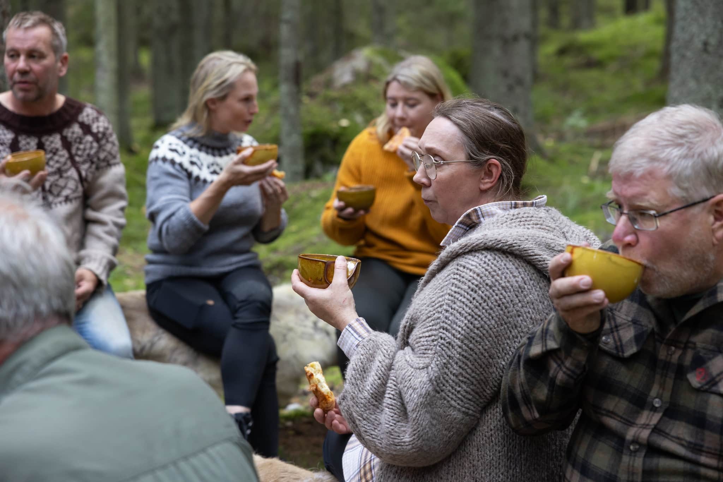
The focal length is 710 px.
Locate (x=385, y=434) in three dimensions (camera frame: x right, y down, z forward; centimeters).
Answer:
(7, 52, 191)

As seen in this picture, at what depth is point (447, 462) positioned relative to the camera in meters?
1.97

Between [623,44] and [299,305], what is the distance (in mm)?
17515

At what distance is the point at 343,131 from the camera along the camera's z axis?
852 centimetres

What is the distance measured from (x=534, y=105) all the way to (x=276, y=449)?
13484 millimetres

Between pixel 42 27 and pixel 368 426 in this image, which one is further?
pixel 42 27

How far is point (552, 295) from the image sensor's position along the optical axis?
1.65 metres

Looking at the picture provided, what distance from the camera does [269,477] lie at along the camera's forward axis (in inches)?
105

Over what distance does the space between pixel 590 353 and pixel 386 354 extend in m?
0.55

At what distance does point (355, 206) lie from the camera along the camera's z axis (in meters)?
3.67

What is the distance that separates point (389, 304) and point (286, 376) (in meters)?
0.86

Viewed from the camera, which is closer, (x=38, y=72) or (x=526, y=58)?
(x=38, y=72)

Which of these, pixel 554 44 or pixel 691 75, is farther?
pixel 554 44

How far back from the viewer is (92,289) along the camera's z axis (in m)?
3.58

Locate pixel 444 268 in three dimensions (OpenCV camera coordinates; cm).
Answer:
(24, 8, 205)

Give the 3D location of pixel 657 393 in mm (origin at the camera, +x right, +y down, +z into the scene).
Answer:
(717, 369, 1717)

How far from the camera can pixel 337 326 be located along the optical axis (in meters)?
2.16

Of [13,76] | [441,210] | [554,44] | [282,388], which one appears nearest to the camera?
[441,210]

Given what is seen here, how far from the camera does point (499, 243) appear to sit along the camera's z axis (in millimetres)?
1924

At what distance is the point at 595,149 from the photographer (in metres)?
10.9

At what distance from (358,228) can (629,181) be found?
7.69ft

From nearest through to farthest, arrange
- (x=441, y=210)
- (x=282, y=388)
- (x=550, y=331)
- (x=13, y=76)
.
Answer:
1. (x=550, y=331)
2. (x=441, y=210)
3. (x=13, y=76)
4. (x=282, y=388)

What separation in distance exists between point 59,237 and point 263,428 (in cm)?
250
